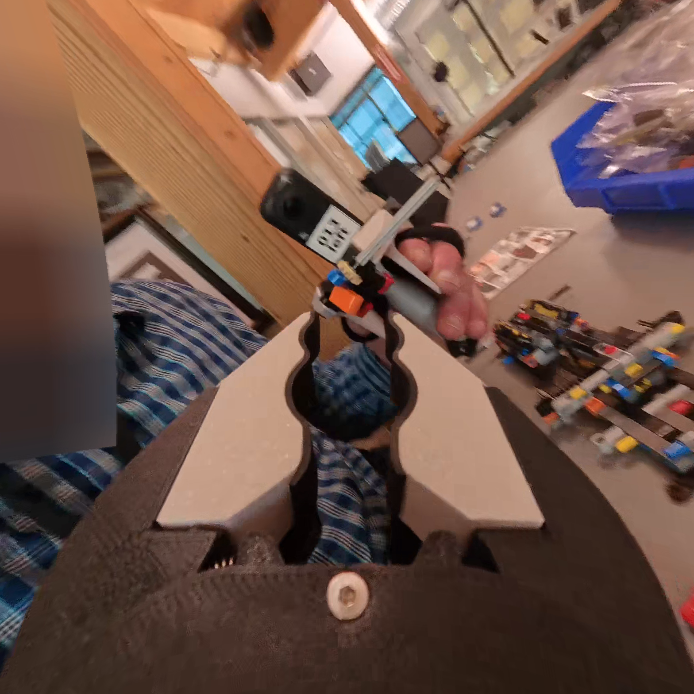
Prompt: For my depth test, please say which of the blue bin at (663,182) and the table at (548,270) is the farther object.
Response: the table

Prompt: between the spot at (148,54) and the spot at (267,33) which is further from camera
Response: the spot at (267,33)

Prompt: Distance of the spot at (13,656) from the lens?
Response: 48 mm

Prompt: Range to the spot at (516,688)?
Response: 41 mm

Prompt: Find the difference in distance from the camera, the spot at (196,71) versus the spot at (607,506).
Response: 617 mm

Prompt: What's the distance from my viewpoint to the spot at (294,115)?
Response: 4861 mm

